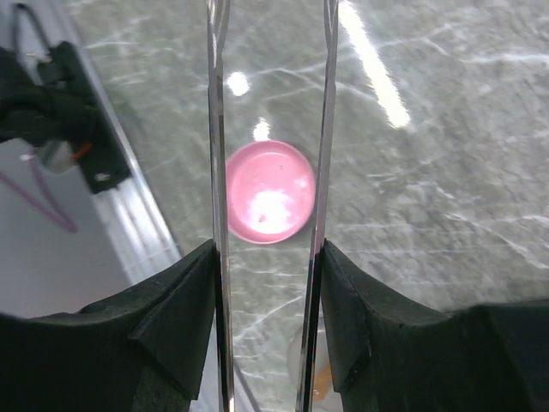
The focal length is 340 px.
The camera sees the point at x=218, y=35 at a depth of 15.3 in.
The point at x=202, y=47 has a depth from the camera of 15.7 in.
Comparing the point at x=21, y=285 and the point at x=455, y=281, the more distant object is the point at x=21, y=285.
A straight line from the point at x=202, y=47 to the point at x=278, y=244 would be 9.8 in long.
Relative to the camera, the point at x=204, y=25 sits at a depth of 15.5 in.
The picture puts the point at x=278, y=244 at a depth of 15.7 in.
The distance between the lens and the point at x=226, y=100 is 15.6 in.
